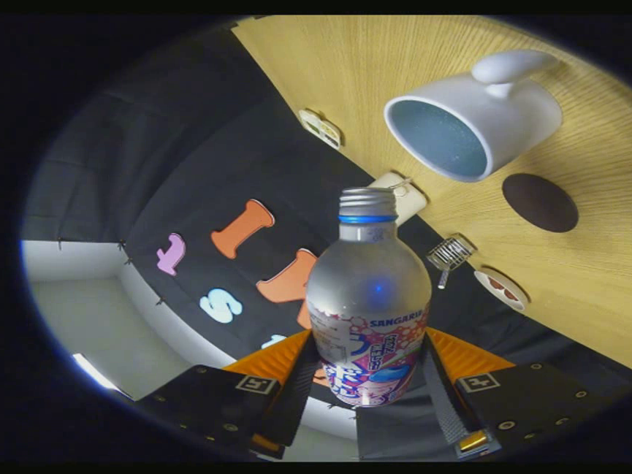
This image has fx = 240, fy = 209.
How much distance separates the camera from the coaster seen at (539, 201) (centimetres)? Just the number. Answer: 16.7
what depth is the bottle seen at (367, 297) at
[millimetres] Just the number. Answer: 95
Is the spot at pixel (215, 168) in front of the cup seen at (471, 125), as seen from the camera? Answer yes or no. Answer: No
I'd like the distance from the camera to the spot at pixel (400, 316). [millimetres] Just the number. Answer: 95
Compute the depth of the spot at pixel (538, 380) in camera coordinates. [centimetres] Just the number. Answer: 4.2
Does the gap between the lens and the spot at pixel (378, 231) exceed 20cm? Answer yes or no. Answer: No
